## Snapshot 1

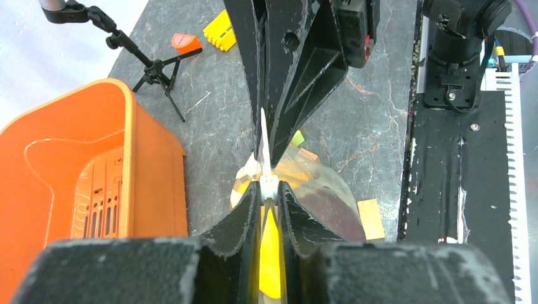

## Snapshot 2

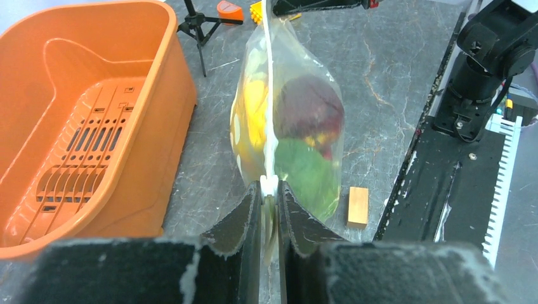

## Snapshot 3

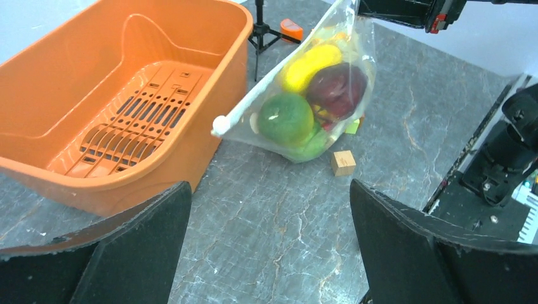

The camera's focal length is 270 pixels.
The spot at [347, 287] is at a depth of 35.3 centimeters.
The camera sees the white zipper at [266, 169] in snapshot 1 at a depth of 14.5 centimeters.
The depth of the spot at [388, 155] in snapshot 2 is 42.0 centimeters.
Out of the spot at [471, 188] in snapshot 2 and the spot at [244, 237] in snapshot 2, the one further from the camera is the spot at [471, 188] in snapshot 2.
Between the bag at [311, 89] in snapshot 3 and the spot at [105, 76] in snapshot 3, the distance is 39.3 centimeters.
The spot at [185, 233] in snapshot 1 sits 41.5 centimeters from the camera.
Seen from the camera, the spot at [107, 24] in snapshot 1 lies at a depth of 43.6 centimeters.
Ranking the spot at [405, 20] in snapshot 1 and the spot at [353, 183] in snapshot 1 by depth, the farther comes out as the spot at [405, 20] in snapshot 1.
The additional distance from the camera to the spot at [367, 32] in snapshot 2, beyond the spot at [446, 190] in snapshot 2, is 20.0 centimeters.
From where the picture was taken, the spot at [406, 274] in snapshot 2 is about 3.0 centimeters away.
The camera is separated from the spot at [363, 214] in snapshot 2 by 35.2 centimeters.
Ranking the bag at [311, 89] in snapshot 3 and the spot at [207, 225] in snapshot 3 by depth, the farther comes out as the spot at [207, 225] in snapshot 3.
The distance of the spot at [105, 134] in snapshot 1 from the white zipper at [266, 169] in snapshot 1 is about 47.2 centimeters.
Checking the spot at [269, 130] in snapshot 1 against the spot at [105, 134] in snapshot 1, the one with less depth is the spot at [269, 130] in snapshot 1.
